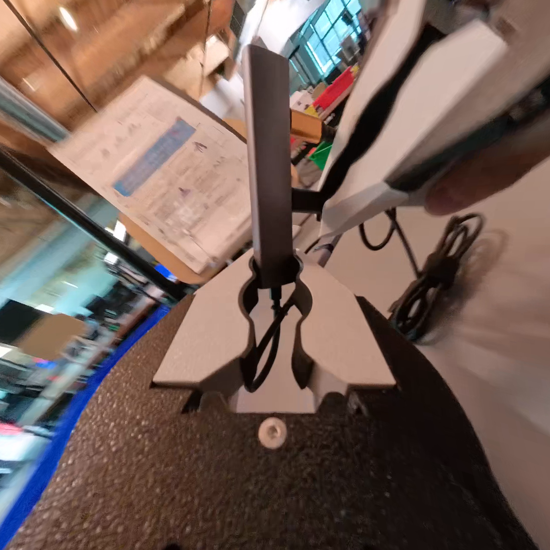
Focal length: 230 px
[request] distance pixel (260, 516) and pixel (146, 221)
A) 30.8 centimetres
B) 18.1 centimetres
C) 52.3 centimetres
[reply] C) 52.3 centimetres
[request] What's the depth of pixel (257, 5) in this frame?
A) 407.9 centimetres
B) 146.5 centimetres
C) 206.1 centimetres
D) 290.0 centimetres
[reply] A) 407.9 centimetres
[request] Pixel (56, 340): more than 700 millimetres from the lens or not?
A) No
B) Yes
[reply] B) Yes
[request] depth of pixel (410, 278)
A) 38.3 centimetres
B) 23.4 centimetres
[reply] B) 23.4 centimetres
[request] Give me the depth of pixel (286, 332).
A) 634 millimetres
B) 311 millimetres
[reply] B) 311 millimetres
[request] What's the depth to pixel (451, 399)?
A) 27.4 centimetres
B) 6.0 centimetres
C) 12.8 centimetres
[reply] B) 6.0 centimetres
